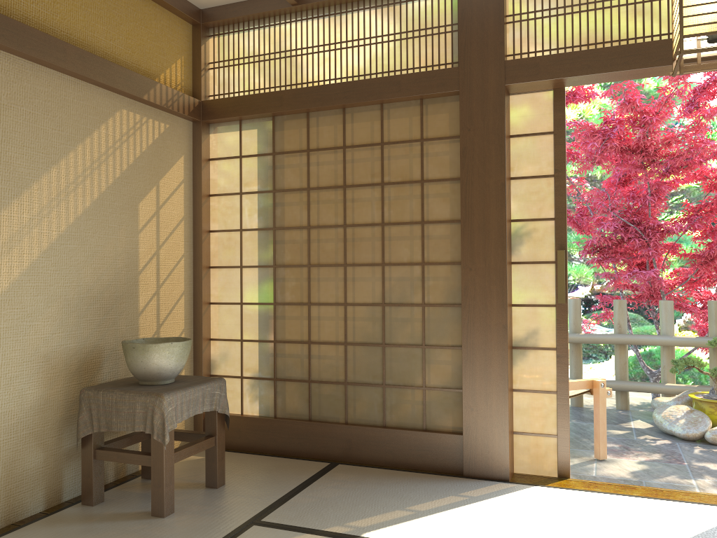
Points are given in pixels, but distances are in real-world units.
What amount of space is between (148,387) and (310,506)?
1.02m

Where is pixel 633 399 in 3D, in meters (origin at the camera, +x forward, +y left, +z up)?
(6.76, -2.99, -1.42)

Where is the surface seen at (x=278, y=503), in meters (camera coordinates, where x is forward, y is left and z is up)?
(3.15, 0.41, -1.19)

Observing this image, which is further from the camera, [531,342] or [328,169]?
[328,169]

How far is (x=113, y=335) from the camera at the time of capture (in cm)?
356

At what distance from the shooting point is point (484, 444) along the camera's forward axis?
3.52 meters

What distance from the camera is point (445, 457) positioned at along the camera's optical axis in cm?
365

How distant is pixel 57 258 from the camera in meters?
3.20

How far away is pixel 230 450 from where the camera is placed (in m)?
4.17

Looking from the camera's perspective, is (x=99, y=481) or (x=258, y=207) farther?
(x=258, y=207)

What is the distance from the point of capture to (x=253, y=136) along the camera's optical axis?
420 centimetres

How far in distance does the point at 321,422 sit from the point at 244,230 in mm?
1370

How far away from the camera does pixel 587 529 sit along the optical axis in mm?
2788

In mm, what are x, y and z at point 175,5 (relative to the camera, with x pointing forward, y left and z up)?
(4008, 1182, 1702)

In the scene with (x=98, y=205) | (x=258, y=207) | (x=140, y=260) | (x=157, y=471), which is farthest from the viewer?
(x=258, y=207)

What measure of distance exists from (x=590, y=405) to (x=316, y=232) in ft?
13.2

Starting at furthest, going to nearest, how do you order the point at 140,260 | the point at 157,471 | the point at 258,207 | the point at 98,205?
the point at 258,207
the point at 140,260
the point at 98,205
the point at 157,471

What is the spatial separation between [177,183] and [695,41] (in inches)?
122

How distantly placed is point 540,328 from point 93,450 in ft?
8.23

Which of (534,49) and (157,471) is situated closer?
(157,471)

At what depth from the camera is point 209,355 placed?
169 inches

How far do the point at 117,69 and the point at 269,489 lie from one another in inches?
97.9

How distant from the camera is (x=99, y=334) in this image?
11.3 ft
